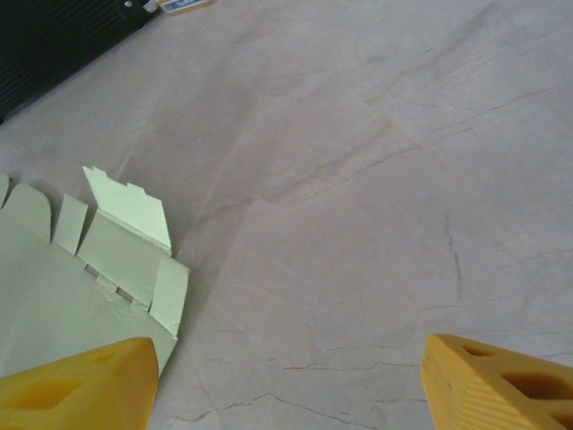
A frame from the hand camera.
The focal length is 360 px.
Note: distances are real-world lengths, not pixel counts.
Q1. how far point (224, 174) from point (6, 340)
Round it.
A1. 24 centimetres

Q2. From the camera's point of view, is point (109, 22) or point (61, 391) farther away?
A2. point (109, 22)

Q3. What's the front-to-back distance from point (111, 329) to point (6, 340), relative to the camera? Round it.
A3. 4 centimetres

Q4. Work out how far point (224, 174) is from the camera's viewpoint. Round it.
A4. 26 centimetres

